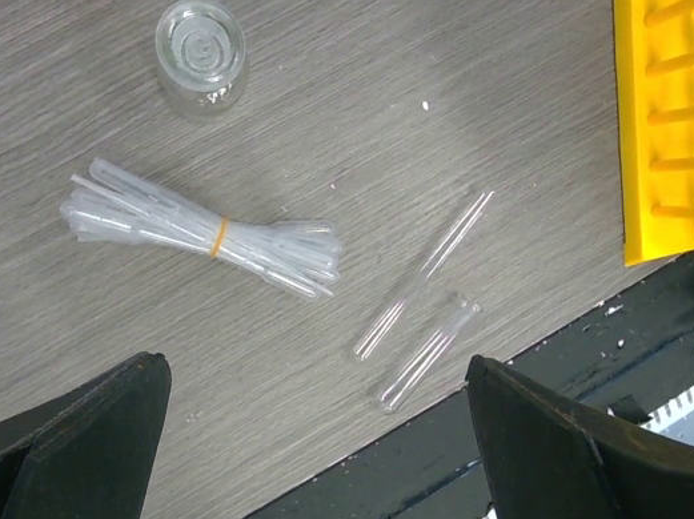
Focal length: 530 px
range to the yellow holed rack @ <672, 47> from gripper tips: 36.4 cm
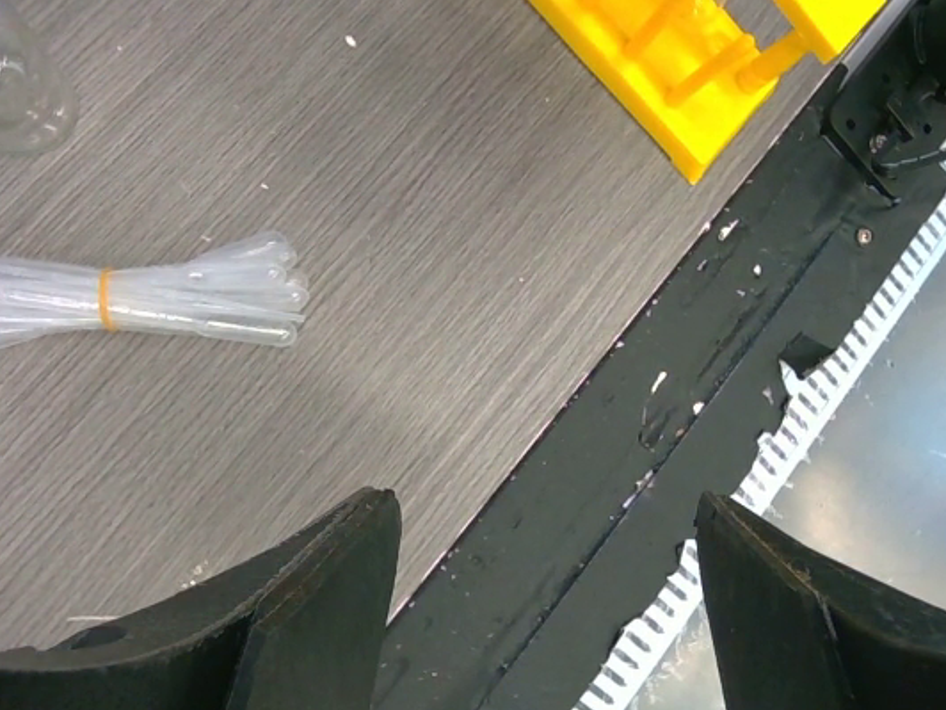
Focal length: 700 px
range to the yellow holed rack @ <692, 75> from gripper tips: 28.5 cm
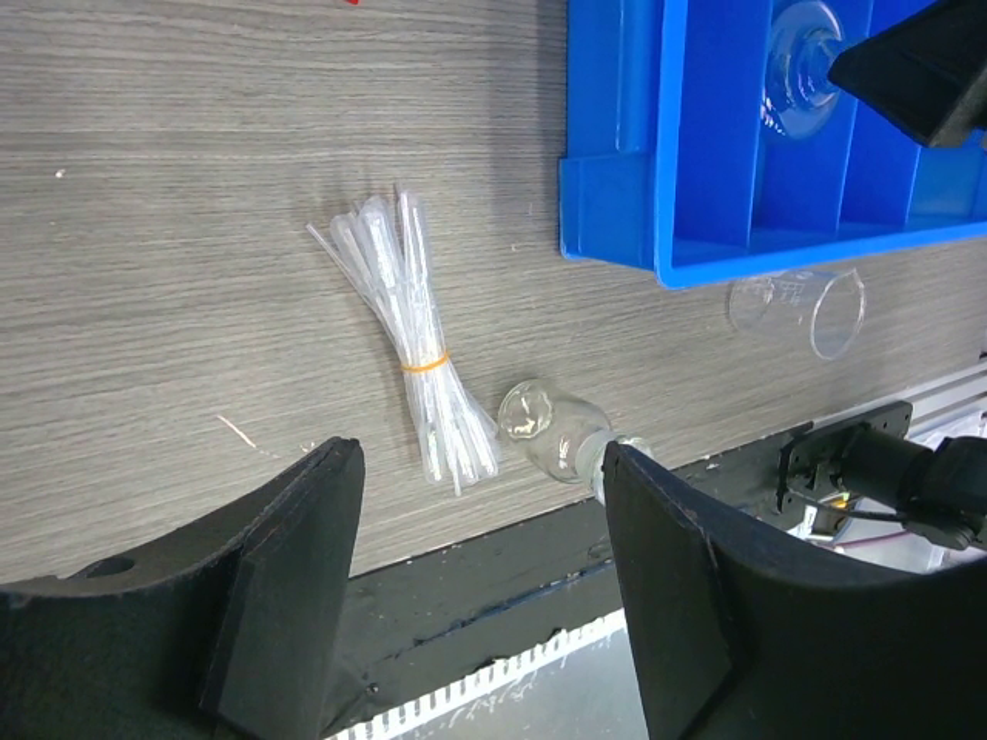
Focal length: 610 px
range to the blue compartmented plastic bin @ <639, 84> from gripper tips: 19.5 cm
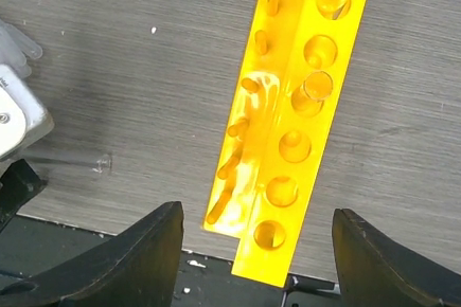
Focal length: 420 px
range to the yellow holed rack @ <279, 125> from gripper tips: 13.3 cm
